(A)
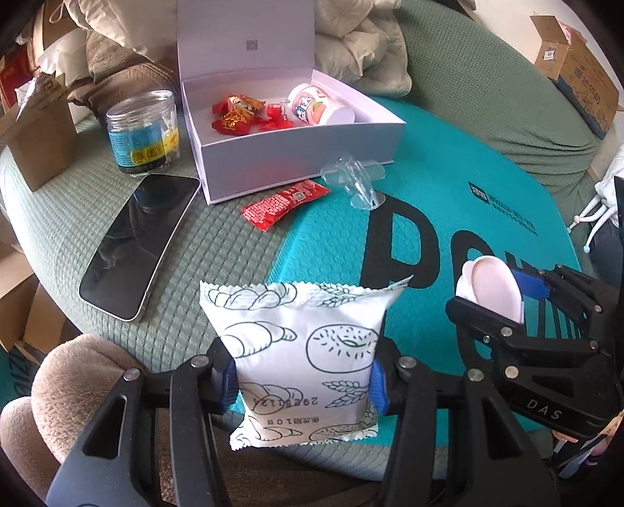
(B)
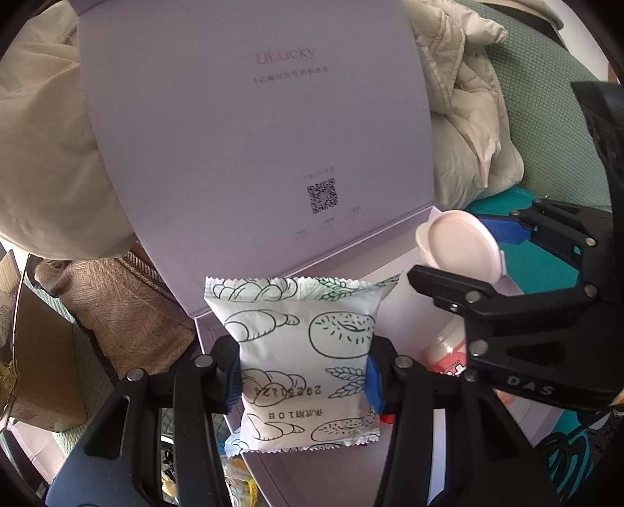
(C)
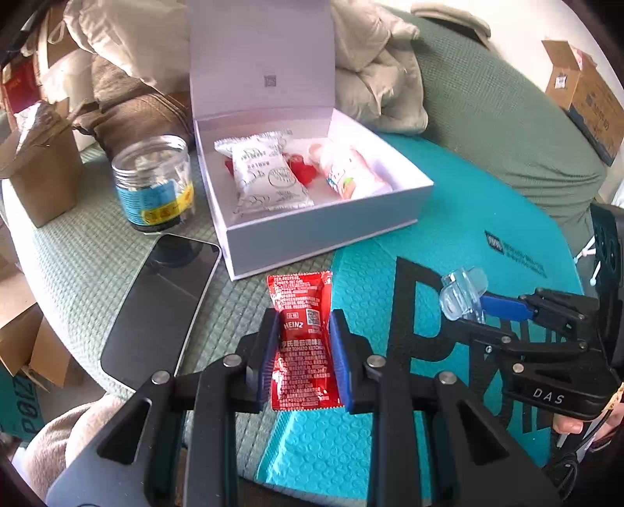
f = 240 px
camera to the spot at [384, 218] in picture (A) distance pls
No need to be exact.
Roughly 219 millimeters from the viewpoint.
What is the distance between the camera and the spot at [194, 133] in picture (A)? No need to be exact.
Approximately 162 millimeters.
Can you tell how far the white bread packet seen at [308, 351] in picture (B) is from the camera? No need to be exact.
About 81 millimeters.
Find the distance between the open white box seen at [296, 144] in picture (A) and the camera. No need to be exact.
Roughly 191 millimeters.
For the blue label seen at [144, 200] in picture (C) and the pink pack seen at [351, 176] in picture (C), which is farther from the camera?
The pink pack sits farther back.
